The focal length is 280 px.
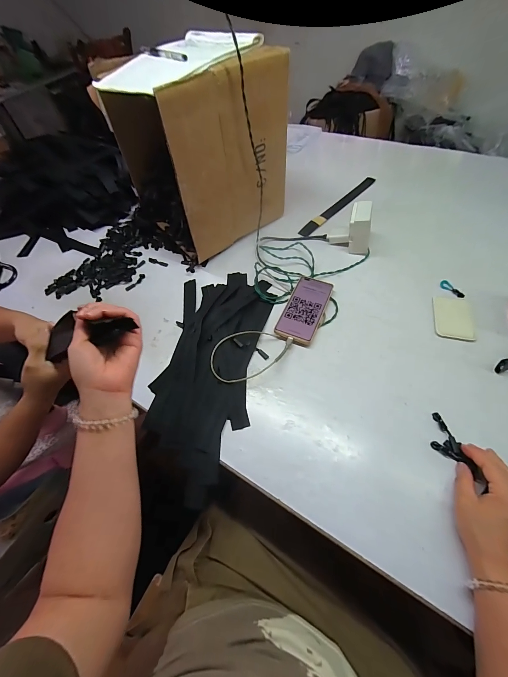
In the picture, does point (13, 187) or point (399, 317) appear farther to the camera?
point (13, 187)

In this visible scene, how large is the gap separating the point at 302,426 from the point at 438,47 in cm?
201.1

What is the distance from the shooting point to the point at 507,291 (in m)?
0.574

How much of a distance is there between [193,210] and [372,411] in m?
0.516

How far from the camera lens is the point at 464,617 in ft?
1.041

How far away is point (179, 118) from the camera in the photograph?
467 millimetres

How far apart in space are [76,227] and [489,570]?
109.3 cm

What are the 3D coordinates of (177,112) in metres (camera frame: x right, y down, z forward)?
(-0.126, -0.370, 0.460)

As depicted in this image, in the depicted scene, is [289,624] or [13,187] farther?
[13,187]

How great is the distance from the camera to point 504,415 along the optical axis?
1.462 ft

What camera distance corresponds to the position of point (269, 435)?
0.456 meters

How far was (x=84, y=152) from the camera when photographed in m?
0.755

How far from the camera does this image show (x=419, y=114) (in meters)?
1.573

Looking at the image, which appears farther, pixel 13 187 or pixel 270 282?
pixel 13 187

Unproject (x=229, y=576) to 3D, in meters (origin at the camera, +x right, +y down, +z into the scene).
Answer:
(-0.038, 0.363, 0.427)

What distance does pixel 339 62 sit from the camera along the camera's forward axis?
1.628m

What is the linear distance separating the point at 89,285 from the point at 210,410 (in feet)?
1.505

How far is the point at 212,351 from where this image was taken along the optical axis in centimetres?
50.8

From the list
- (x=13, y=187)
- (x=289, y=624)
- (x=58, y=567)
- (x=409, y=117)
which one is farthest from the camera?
(x=409, y=117)

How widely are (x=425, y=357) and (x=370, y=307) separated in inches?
5.63

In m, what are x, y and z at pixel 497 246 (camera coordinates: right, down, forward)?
(0.572, -0.215, 0.660)

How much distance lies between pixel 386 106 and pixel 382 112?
0.032m

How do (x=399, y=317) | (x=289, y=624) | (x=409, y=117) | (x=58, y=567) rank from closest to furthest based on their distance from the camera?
(x=58, y=567) → (x=289, y=624) → (x=399, y=317) → (x=409, y=117)
